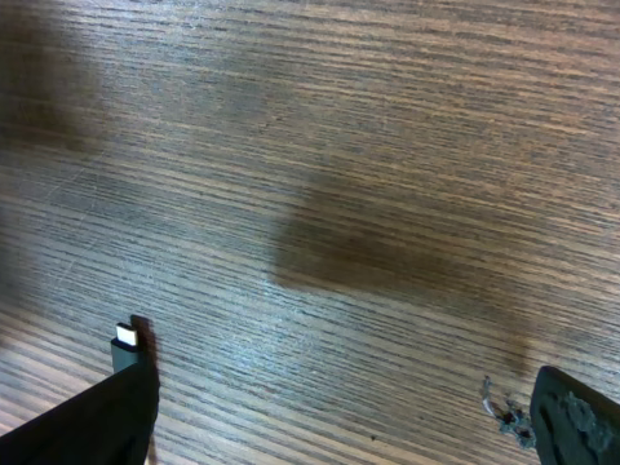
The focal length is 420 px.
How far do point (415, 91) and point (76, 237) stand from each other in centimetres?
11.6

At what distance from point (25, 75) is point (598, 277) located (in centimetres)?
16.3

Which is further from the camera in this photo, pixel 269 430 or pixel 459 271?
pixel 269 430

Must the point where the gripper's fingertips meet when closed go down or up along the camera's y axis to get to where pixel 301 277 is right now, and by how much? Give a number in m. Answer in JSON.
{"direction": "up", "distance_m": 0.023}

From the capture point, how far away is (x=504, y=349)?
98mm

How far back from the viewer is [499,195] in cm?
8.9

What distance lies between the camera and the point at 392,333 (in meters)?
0.109

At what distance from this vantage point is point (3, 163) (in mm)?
145

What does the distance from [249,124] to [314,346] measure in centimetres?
6.3

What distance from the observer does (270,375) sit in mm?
129

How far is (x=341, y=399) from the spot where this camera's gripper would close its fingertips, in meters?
0.031

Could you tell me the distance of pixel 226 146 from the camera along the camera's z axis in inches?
4.37

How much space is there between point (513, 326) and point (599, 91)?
5.4 cm

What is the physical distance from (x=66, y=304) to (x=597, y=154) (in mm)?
167

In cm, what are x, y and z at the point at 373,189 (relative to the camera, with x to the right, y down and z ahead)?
(1.5, -1.0, 9.9)

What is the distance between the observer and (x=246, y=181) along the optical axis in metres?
0.112

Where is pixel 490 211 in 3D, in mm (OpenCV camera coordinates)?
(40, -5, 90)

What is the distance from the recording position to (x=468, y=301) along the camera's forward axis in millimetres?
98

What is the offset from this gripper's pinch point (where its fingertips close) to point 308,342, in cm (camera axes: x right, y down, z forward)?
(-0.8, -0.3, 2.6)

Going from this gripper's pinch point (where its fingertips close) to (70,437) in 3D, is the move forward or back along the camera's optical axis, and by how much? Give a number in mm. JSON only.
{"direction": "back", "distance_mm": 25}

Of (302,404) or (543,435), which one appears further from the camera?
(302,404)

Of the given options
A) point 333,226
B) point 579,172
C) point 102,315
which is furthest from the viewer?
point 102,315

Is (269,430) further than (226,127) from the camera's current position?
Yes

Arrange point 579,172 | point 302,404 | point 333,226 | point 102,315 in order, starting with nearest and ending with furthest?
point 579,172 < point 333,226 < point 302,404 < point 102,315

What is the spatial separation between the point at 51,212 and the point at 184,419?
0.272 ft

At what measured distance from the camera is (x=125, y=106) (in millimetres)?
119

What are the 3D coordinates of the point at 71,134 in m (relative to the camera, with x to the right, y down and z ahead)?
(-0.070, -0.029, 0.130)
